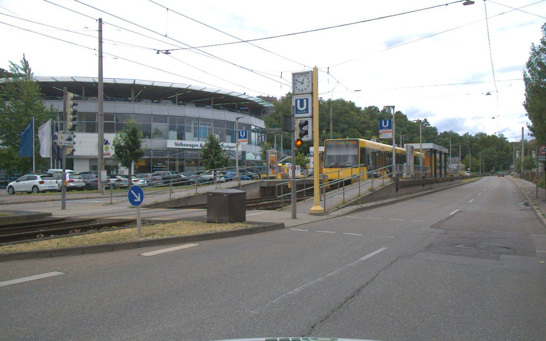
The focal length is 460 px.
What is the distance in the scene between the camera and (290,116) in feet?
48.0

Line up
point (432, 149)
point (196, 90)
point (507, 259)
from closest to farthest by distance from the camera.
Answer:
point (507, 259), point (432, 149), point (196, 90)

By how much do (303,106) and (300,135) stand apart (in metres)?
1.95

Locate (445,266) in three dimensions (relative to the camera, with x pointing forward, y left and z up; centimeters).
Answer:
(746, -273, -152)

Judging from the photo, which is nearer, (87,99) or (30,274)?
(30,274)

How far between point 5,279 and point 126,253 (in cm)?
208

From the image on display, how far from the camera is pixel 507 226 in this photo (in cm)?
1379

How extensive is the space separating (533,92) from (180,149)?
46.0m

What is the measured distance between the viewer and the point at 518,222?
49.8ft

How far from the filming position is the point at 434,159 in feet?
132

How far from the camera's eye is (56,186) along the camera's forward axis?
3500 centimetres

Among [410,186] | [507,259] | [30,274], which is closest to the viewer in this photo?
[30,274]

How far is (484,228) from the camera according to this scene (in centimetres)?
1297

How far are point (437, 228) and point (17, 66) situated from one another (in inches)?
2114

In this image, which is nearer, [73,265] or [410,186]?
[73,265]

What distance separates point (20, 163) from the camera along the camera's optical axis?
166 feet

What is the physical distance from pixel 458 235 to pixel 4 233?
461 inches

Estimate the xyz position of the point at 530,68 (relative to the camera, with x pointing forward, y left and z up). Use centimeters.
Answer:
(2807, -1547, 579)

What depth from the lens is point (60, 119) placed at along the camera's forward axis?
2339 inches

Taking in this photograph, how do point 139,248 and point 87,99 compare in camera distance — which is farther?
point 87,99

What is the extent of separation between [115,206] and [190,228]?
10.8 metres

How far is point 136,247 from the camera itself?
8437 millimetres

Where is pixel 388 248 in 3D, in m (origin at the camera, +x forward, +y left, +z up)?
(8.88, -2.15, -1.50)
